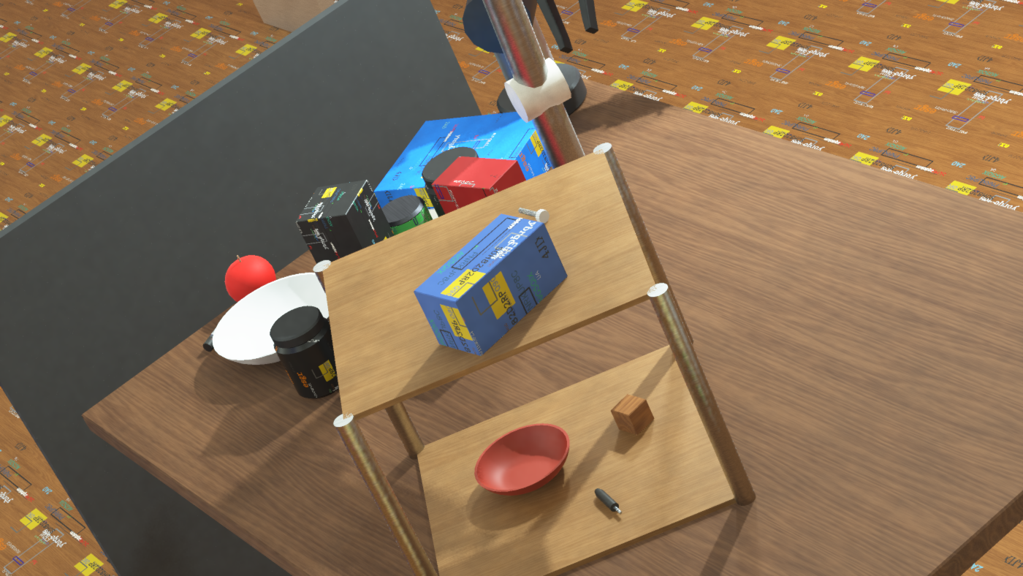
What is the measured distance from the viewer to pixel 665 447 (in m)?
2.532

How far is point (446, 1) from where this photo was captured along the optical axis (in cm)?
589.2

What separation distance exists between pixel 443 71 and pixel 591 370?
1060 millimetres

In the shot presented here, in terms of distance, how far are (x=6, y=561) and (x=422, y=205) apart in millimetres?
1919

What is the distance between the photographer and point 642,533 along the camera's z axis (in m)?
2.426

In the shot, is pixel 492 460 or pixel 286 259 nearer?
pixel 492 460

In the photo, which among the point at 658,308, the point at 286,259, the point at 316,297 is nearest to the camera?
the point at 658,308

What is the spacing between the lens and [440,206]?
116.32 inches

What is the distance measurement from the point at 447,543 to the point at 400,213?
0.552m

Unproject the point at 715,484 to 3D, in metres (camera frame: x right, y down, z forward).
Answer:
(0.214, 0.207, 2.446)

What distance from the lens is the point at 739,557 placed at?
2.347 metres

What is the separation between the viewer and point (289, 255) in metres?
3.589

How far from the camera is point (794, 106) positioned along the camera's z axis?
4.807 meters

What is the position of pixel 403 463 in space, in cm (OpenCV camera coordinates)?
(-12.5, 20.3, 271.0)

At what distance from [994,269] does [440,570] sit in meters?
0.695

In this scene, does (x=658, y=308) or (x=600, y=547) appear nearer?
(x=658, y=308)

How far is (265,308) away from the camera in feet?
10.144
